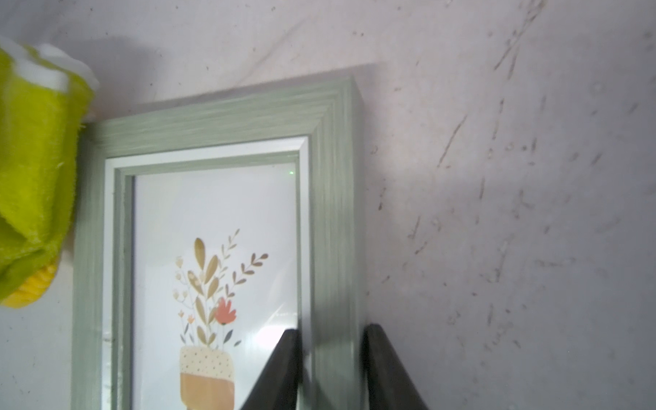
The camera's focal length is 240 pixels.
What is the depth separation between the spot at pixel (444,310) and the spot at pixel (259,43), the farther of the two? roughly 23 millimeters
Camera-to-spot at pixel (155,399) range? roughly 127 millimeters
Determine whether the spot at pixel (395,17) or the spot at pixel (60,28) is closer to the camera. the spot at pixel (395,17)
